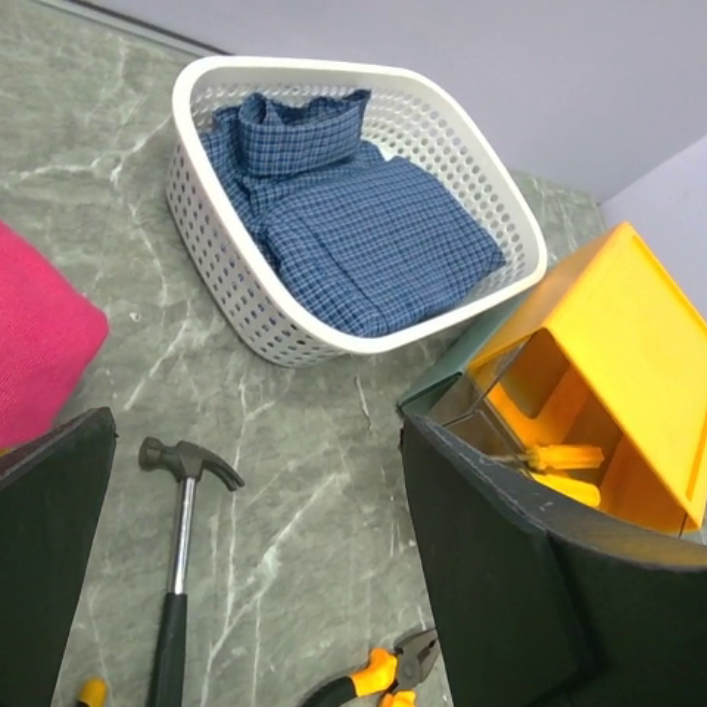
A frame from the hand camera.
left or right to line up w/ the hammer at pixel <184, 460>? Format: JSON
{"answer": "left"}
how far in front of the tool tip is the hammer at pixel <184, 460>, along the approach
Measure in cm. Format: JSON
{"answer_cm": 8.9}
